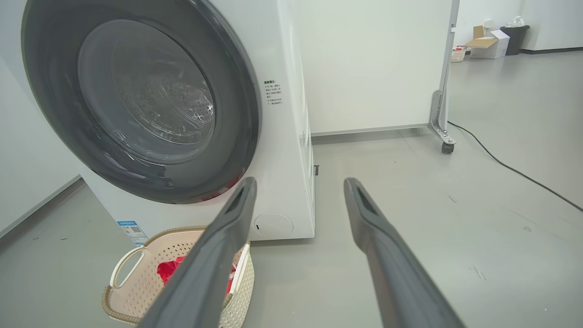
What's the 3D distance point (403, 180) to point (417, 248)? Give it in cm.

29.9

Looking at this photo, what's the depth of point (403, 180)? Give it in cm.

80.2

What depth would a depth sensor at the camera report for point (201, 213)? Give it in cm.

57.4

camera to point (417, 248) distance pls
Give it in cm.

56.2

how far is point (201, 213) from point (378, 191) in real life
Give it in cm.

56.9

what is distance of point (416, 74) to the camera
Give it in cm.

88.4

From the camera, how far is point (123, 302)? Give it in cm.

43.2

